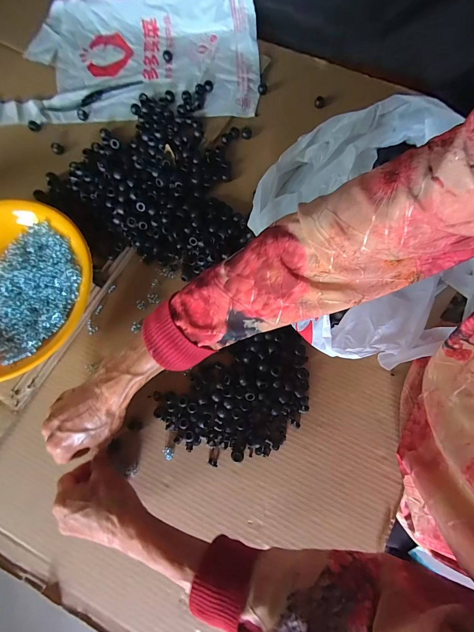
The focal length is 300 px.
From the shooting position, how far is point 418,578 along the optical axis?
21.3 cm

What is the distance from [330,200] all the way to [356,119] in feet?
0.71

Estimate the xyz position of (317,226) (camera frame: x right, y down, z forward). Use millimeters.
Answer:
(58, -62, 212)

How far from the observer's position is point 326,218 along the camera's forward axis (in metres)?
0.21

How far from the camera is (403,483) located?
0.32 meters

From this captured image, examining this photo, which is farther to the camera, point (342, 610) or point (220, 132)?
point (220, 132)

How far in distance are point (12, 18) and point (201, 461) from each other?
89.9cm

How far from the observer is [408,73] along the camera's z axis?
478 mm

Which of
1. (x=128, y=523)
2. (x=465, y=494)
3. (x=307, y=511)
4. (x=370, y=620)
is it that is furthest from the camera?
(x=307, y=511)

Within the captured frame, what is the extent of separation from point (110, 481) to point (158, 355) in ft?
0.50

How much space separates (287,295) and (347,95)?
47.3 cm

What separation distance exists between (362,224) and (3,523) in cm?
48.9

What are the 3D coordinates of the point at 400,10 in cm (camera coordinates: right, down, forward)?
(23.1, -42.7, 43.8)

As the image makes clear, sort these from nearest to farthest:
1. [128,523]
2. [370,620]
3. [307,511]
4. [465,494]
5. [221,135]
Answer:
[370,620]
[465,494]
[128,523]
[307,511]
[221,135]

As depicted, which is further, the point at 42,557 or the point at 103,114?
the point at 103,114

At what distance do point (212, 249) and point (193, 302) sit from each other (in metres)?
0.17

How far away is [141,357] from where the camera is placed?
279 millimetres

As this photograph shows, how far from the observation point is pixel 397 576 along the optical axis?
21.8 cm

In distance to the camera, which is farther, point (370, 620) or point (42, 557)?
point (42, 557)

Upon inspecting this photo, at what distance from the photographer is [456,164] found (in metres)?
0.16

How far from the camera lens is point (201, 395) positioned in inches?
14.29

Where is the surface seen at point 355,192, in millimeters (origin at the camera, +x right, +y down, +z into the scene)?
(80, -81, 201)

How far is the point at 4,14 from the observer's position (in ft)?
2.07
